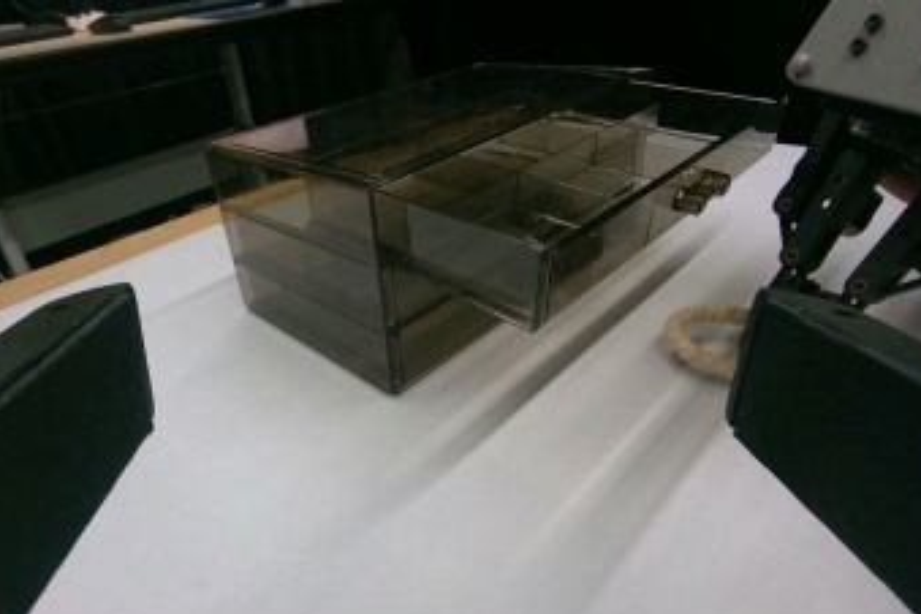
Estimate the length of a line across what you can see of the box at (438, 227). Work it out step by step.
Actual size ≈ 29.9 cm
Opposite edges: (240, 284), (776, 132)
Size in the image = sqrt((776 - 240)^2 + (284 - 132)^2) = 557 px
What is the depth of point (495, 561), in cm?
20.3
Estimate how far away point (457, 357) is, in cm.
30.5
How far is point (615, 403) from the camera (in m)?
0.263
